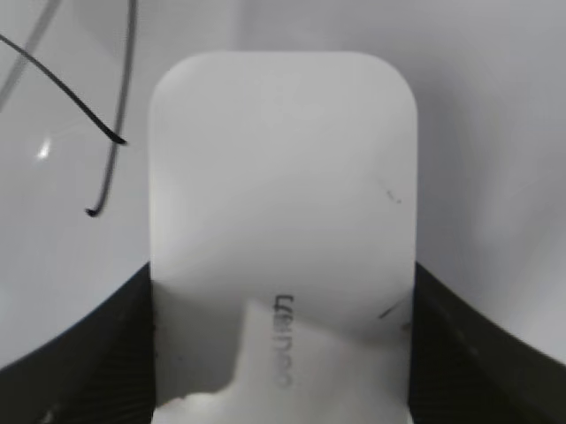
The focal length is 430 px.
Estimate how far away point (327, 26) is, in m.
0.158
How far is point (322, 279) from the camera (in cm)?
9.8
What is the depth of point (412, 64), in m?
0.157
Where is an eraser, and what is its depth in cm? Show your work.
Pixel: (283, 195)
Endpoints: (150, 238), (415, 238)
Size in pixels = 415 − 150 = 265 px
Real size ≈ 6.0 cm
Depth = focal length × real size ÷ size in pixels = 430 × 6.0 ÷ 265 = 9.7 cm
